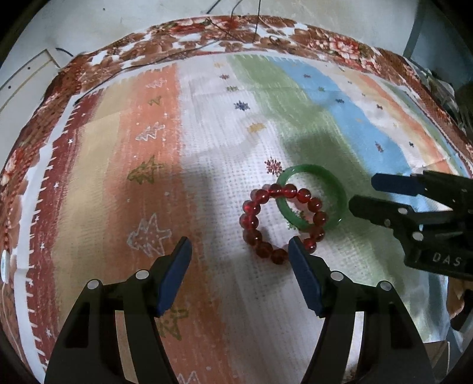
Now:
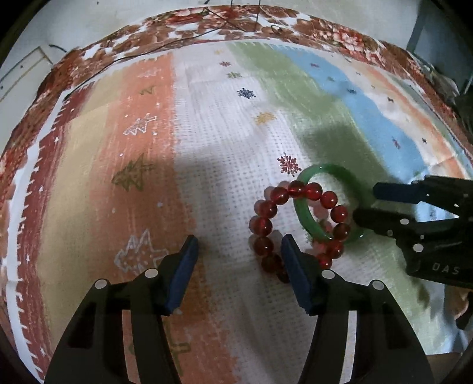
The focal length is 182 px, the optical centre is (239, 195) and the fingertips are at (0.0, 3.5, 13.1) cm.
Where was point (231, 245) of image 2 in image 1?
[225, 228]
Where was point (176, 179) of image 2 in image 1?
[181, 174]
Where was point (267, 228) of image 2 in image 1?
[255, 223]
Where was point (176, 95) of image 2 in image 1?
[181, 106]
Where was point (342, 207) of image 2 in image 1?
[318, 200]
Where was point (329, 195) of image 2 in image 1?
[303, 192]
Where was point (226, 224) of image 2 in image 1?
[221, 210]
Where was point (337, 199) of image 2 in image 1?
[314, 193]
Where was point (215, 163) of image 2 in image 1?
[213, 163]
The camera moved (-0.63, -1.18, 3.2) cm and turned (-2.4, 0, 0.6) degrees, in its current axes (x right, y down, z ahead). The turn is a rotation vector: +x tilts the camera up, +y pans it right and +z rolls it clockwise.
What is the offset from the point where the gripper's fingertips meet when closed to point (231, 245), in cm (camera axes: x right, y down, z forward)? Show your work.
Match in image 1: (225, 228)
Lens distortion: small
With the camera's turn undone = (225, 228) rotated by (2.4, 0, -0.6) degrees = (225, 220)
Disparity in y = 220 - 245 = -25 px
Pixels from centre = 220 - 195 = 25 px
Depth = (focal length · move down - pixels from centre · move ahead) / disparity = (182 · (-1.18) - 25 · 3.2) / (-25) = (-214.76 - 80) / (-25) = -294.76 / (-25) = 11.8 cm
Right of the camera ≈ -0.5 cm
Down from the camera ≈ 3.4 cm
From the fingertips = (right, down, depth) - fingertips = (-0.5, 3.4, 11.8) - (0.0, 3.5, 13.1) = (-0.5, -0.1, -1.3) cm
Between the fingers? yes
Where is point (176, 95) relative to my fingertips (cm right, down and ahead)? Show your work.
Match in image 1: (181, 106)
Lens distortion: too large to triangulate
Estimated depth ≈ 19.3 cm
Right of the camera ≈ -7.9 cm
Down from the camera ≈ -12.5 cm
From the fingertips = (right, down, depth) - fingertips = (-7.9, -12.5, 19.3) - (0.0, 3.5, 13.1) = (-7.9, -16.0, 6.2) cm
Between the fingers? no
